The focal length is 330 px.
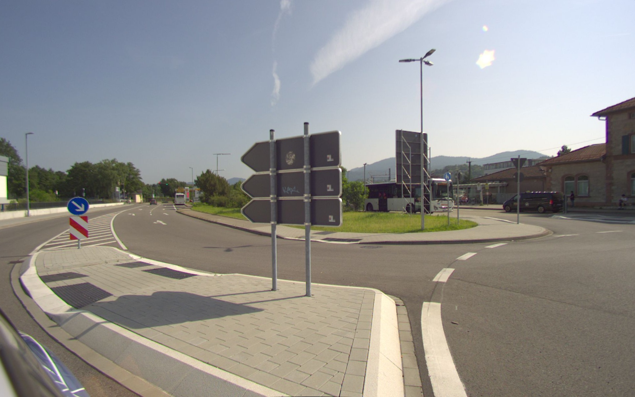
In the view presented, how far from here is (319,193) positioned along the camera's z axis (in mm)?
4850

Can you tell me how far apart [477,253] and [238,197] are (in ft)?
121

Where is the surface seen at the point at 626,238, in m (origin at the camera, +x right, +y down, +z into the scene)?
(12.65, 1.59, 13.30)

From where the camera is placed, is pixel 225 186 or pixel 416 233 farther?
pixel 225 186

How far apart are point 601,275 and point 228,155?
66.1 metres

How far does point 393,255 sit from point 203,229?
15764mm

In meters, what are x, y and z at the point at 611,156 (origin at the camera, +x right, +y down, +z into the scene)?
(27.08, -3.55, 29.93)

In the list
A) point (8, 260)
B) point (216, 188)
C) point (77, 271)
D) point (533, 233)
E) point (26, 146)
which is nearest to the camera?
point (77, 271)

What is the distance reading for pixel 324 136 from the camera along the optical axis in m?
4.79

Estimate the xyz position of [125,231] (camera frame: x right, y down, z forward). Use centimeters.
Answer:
(-1202, 211, 2124)

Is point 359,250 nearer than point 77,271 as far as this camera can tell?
No

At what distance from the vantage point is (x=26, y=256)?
35.2 ft

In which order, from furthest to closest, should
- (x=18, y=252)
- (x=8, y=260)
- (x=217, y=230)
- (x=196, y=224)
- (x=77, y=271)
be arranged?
(x=196, y=224) > (x=217, y=230) > (x=18, y=252) > (x=8, y=260) > (x=77, y=271)

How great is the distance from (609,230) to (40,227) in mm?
35051

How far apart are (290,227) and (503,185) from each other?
48235 mm

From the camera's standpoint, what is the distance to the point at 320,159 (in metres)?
4.82

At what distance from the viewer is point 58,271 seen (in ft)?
25.6

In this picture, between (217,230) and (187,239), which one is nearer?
(187,239)

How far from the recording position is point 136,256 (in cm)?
1089

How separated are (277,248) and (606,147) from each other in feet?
111

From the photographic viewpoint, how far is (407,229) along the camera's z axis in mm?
16818

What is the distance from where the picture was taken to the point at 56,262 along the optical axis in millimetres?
8652

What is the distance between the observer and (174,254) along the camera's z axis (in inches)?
442
